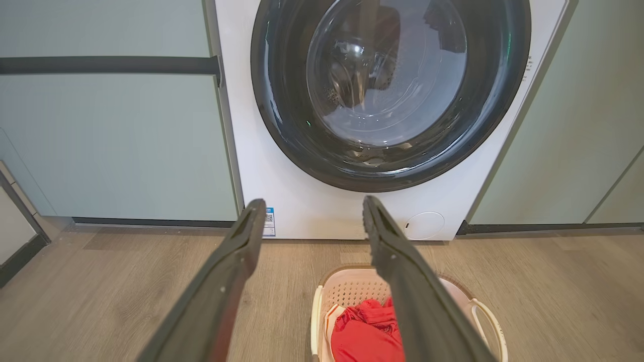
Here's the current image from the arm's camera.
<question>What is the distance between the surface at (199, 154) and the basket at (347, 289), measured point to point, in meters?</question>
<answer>0.439m</answer>
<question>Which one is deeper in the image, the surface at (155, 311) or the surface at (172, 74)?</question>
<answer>the surface at (155, 311)</answer>
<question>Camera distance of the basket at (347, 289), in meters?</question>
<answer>0.525m</answer>
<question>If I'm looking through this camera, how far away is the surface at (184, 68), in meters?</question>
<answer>0.448m</answer>
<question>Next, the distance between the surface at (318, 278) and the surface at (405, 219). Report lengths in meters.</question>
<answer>0.280m</answer>
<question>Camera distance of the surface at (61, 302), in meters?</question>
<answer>0.547m</answer>
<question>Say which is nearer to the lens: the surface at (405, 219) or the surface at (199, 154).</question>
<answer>the surface at (199, 154)</answer>
